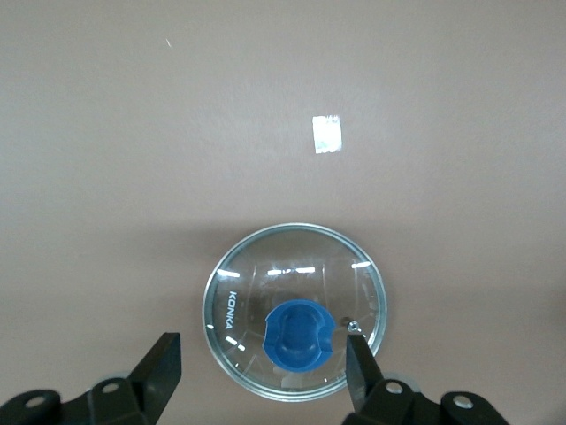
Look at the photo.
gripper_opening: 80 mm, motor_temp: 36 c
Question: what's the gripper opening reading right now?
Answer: it's at 80 mm

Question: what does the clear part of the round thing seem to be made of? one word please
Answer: glass

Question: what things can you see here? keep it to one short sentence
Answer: a clear round lid with a blue knob and two black gripper fingers over a plain greyish-beige surface.

Question: What's the distance to point (331, 250) from the camera position? Tell me briefly.
Answer: Somewhere near 31.8 cm.

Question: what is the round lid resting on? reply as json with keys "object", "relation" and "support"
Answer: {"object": "round lid", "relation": "on", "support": "plain greyish-beige surface"}

Question: What's the range from the camera to the lid at (256, 283)? Tell me briefly.
Answer: Approximately 32.0 cm.

